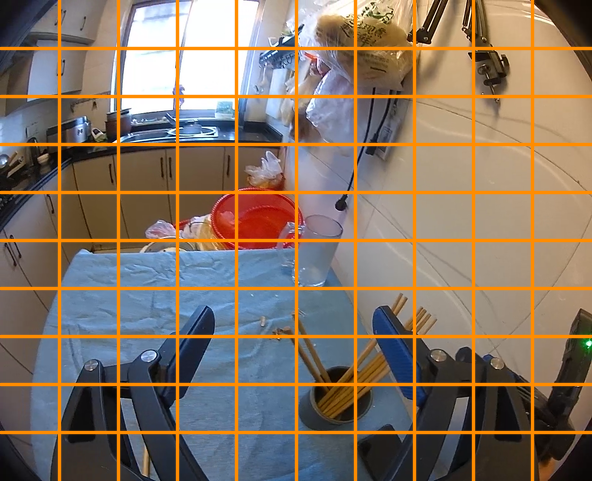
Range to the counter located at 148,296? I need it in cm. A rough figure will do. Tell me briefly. About 39 cm.
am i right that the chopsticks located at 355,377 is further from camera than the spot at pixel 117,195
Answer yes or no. No
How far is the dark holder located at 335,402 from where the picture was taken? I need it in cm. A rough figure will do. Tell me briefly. Its depth is about 25 cm.
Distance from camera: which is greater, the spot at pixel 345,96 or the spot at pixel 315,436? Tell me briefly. The spot at pixel 345,96 lies farther out.
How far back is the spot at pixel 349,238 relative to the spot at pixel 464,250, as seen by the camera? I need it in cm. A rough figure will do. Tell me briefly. I'd say 37 cm.
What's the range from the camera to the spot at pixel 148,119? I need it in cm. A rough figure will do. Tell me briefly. Roughly 137 cm from the viewpoint.
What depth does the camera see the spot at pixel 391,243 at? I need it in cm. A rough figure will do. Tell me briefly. Somewhere near 52 cm.
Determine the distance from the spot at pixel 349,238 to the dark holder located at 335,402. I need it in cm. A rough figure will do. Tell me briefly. I get 51 cm.
